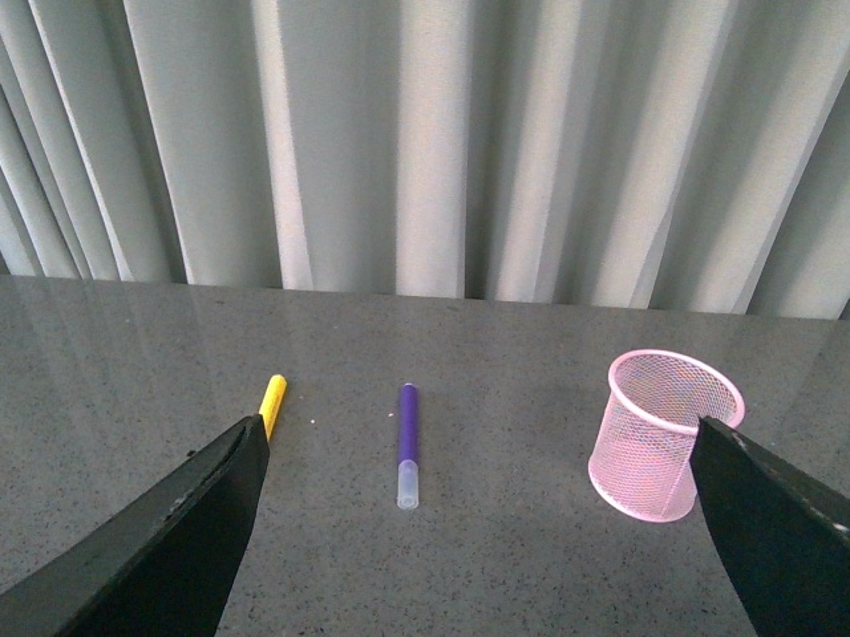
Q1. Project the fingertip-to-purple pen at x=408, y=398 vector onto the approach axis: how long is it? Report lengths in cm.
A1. About 30.6 cm along the axis.

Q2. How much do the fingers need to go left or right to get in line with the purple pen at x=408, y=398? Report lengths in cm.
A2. It's 2.3 cm left.

